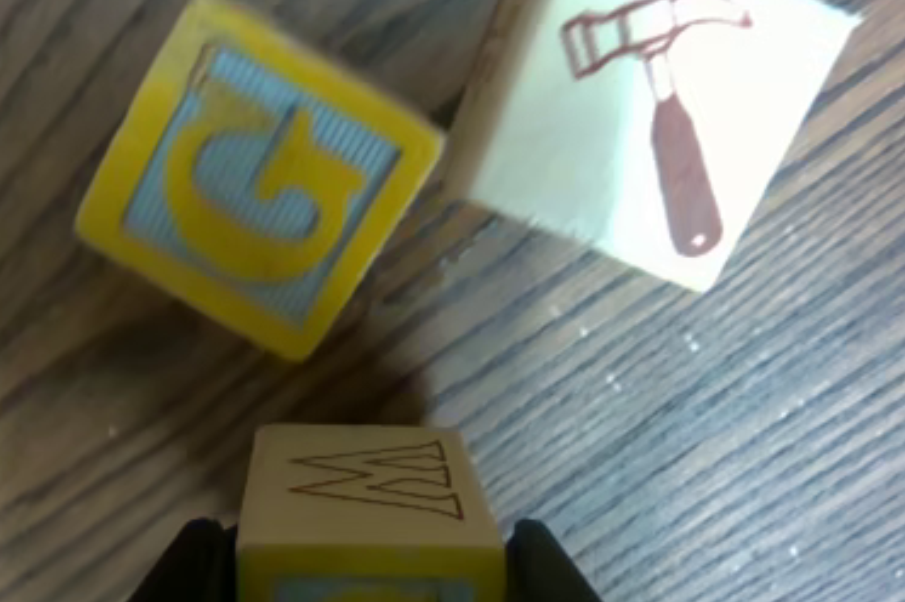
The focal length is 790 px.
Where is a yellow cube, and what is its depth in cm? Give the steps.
Pixel: (270, 161)
Edge pixels: (131, 104), (377, 252)
Apparent span = sqrt((377 - 131)^2 + (252 - 104)^2) = 287 px
True span: about 3.0 cm
Depth = focal length * true span / apparent span = 790 * 3.0 / 287 = 8.3 cm
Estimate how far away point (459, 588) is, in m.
0.09
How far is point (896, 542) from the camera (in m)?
0.13
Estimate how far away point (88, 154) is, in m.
0.11
